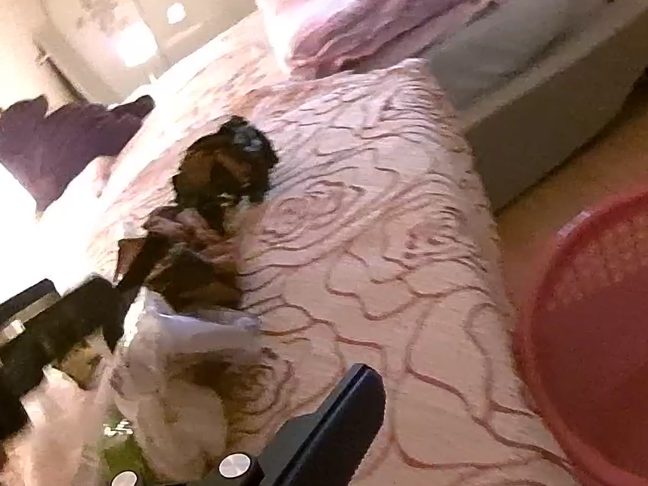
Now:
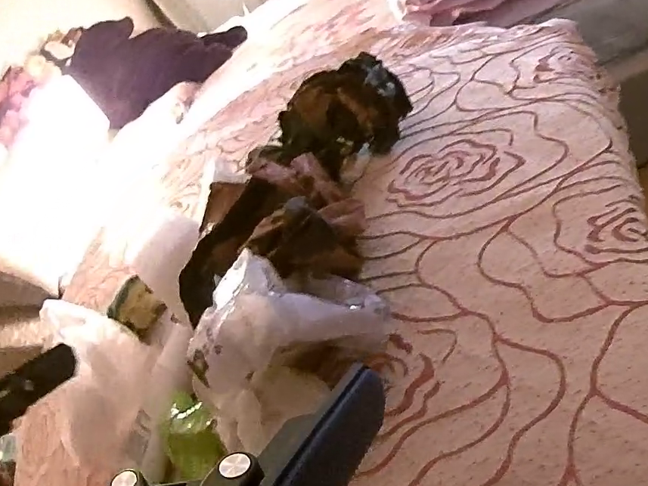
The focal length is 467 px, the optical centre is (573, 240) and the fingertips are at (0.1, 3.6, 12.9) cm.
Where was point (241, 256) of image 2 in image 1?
[140, 293]
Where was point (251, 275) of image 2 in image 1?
[147, 306]
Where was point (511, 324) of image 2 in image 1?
[348, 326]
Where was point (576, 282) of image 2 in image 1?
[396, 284]
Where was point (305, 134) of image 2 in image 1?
[194, 194]
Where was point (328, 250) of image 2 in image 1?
[207, 283]
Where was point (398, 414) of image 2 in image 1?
[271, 409]
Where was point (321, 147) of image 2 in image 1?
[206, 202]
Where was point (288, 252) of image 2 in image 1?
[176, 287]
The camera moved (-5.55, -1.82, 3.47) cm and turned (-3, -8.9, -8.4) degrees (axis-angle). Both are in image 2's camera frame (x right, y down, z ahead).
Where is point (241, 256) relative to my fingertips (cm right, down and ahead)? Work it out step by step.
Same point in image 1: (140, 293)
Lens distortion: too large to triangulate
Depth by eye ~ 14.6 cm
Right of the camera ~ -12.7 cm
Down from the camera ~ 0.6 cm
Offset = (right, down, depth) - fingertips = (-12.7, 0.6, 14.6) - (0.1, 3.6, 12.9) = (-12.8, -3.0, 1.7) cm
Between the fingers? no
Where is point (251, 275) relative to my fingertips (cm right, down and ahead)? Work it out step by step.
Same point in image 1: (147, 306)
Lens distortion: too large to triangulate
Depth by eye ~ 13.8 cm
Right of the camera ~ -11.5 cm
Down from the camera ~ 1.3 cm
Offset = (right, down, depth) - fingertips = (-11.5, 1.3, 13.8) - (0.1, 3.6, 12.9) = (-11.6, -2.3, 0.9) cm
Between the fingers? no
